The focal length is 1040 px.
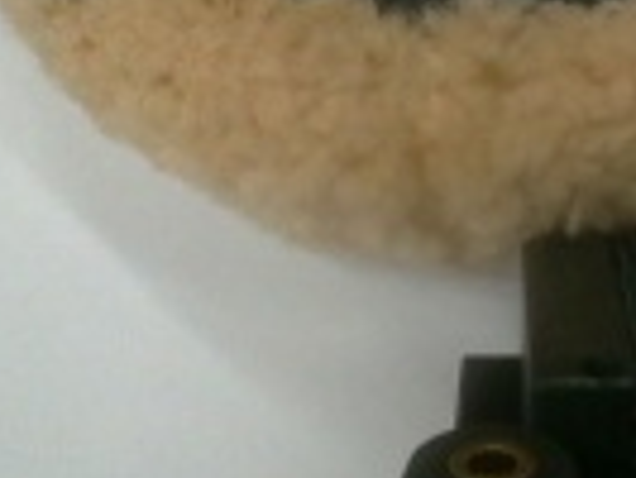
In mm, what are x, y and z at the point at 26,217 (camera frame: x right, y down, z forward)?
(-34, -3, 133)

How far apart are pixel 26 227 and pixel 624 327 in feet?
0.26

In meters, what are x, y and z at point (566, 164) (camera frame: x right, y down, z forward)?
(0.023, -0.007, 0.094)

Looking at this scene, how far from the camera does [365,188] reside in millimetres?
98

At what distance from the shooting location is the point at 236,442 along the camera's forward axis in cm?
11.8

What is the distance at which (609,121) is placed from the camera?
0.09m

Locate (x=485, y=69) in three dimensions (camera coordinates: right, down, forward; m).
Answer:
(0.016, -0.016, 0.097)

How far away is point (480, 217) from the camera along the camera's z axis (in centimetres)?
9.6

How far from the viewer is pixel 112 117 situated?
0.363ft

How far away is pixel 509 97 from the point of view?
9.5 centimetres

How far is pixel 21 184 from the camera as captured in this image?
134mm

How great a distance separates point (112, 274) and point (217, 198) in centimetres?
2.0

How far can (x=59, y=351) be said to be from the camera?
0.416 ft

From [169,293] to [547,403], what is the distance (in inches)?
2.43

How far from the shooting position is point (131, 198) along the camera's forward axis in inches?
5.12
